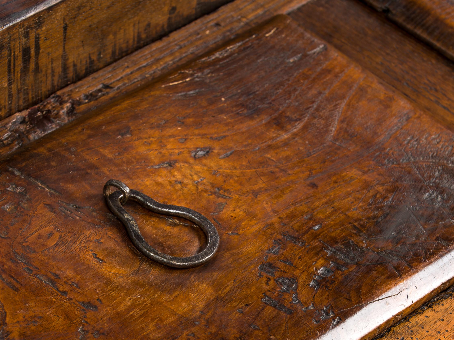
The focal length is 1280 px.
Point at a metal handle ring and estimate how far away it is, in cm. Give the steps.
Pixel: (163, 210)
Opposite edges: (103, 192), (213, 256)
Size in the image = √((213 − 103)² + (256 − 192)²) = 127 px
True size ≈ 6.8 cm
Distance = focal length × true size / size in the image = 1280 × 6.8 / 127 = 68.5 cm
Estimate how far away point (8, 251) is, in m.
0.68
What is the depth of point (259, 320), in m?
0.66
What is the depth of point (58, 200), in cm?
70.2
